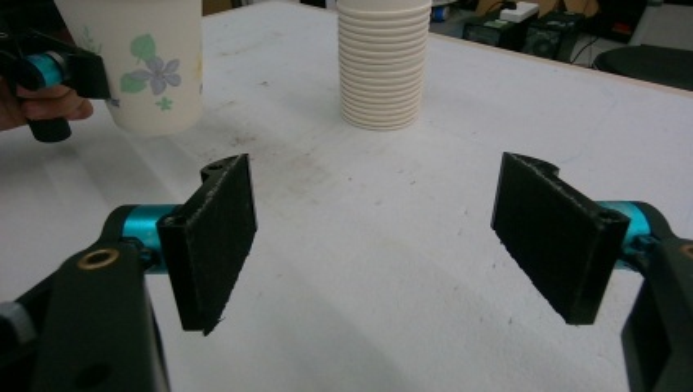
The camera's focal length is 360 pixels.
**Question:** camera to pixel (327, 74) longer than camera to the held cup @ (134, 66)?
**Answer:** Yes

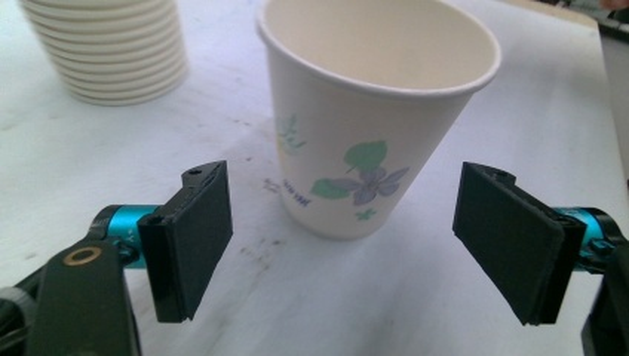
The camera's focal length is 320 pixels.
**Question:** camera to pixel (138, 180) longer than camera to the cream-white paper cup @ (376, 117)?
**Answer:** Yes

